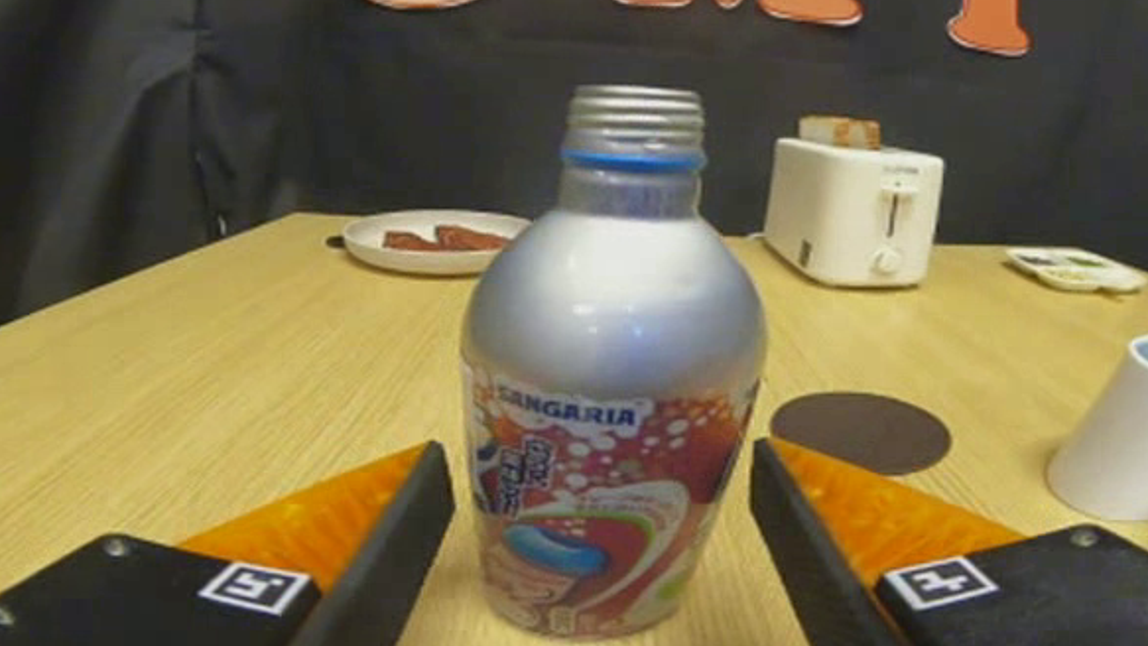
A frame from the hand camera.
Hey, how wide's the bottle at [613, 383]? (Unit: meters)
Answer:
0.062 meters
closest to cam between the bottle at [613, 383] and the wooden table at [191, 383]?
Answer:
the bottle
